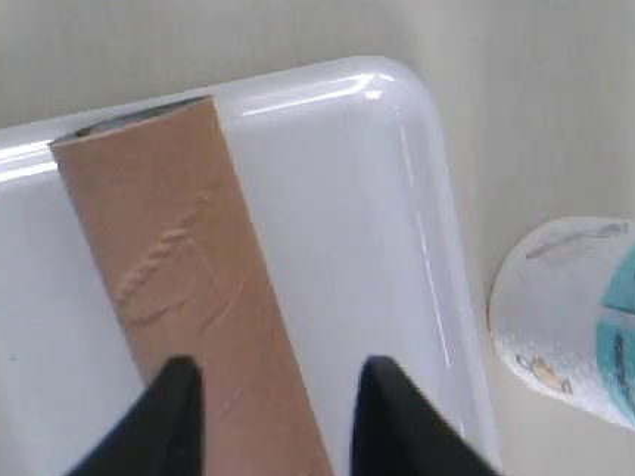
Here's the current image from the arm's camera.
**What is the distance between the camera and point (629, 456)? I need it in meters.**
Approximately 0.353 meters

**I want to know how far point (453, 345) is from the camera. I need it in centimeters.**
Approximately 30.3 centimeters

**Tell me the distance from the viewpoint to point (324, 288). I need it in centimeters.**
Approximately 28.0 centimeters

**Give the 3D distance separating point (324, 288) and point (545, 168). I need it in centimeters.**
Approximately 11.2 centimeters

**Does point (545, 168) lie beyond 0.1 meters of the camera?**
Yep

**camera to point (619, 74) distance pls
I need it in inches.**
Approximately 12.7 inches

